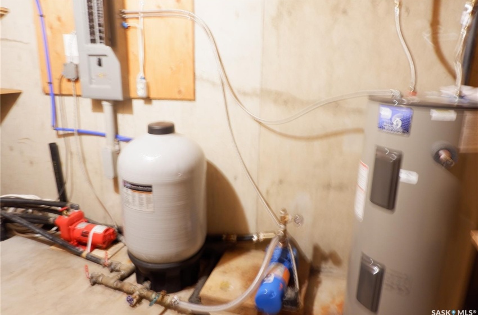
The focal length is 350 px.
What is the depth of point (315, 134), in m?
1.679
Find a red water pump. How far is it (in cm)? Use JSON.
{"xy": [84, 232], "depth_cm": 194.4}
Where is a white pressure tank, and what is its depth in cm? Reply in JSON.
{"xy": [162, 195], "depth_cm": 151.7}
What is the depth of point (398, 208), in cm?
120.3
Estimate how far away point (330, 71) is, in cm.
160.4
